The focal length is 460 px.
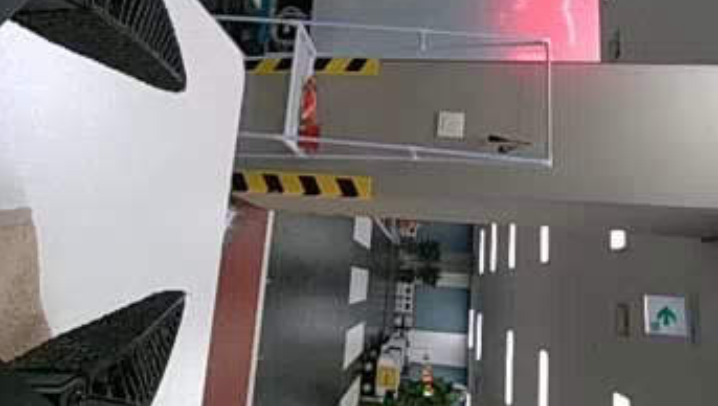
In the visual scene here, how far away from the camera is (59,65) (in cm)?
34.8

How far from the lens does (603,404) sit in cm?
398.3

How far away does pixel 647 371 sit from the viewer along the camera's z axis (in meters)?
3.24

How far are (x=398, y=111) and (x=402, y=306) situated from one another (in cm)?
1359.2

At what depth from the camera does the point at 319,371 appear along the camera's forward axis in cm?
503.3

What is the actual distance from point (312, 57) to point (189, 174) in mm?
1805

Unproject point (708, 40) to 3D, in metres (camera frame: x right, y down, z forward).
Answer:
(2.148, -0.998, 2.736)

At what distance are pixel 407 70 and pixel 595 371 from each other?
3571mm

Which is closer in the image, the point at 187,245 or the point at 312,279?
the point at 187,245

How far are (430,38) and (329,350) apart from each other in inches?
168.90

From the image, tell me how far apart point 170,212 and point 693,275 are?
3200 millimetres

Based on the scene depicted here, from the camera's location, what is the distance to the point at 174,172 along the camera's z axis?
1.682ft

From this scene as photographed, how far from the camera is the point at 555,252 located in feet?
18.88

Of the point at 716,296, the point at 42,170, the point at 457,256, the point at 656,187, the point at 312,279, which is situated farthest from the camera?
the point at 457,256

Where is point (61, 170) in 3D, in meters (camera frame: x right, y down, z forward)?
(-0.238, -0.026, 0.358)

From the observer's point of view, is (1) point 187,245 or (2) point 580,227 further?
(2) point 580,227

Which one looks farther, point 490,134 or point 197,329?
point 490,134

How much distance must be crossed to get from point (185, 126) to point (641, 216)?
2.33m

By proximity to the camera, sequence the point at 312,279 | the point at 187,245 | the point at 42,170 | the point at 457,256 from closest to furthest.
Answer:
the point at 42,170 → the point at 187,245 → the point at 312,279 → the point at 457,256

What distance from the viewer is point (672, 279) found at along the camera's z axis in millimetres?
2971

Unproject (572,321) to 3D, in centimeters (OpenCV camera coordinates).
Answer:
(231.8, 128.5, 494.3)

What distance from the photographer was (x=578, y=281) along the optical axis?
191.28 inches

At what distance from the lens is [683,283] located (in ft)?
9.38
